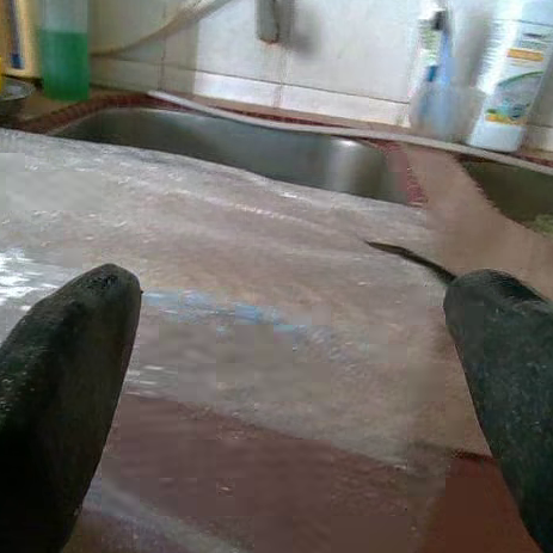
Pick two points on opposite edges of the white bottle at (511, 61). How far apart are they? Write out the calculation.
Physical size: about 7.8 cm
Opposite edges: (485, 54), (545, 71)
Size in pixels = sqrt((545 - 485)^2 + (71 - 54)^2) = 62 px
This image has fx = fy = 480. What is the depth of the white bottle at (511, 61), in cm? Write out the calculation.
Depth = focal length * physical size / size in pixels = 480 * 7.8 / 62 = 60.4 cm
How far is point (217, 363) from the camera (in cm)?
24.6
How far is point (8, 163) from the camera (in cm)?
34.7
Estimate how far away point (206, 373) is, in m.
0.247
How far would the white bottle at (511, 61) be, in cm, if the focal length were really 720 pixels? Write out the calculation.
Depth = focal length * physical size / size in pixels = 720 * 7.8 / 62 = 90.6 cm
